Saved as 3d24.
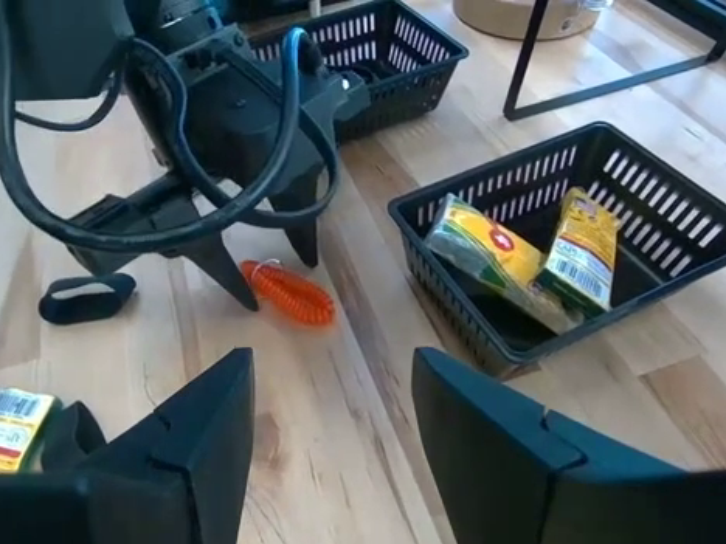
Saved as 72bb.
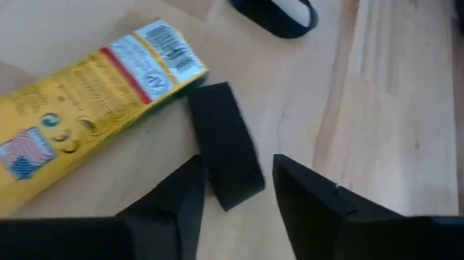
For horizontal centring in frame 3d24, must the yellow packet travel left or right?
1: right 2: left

1: right

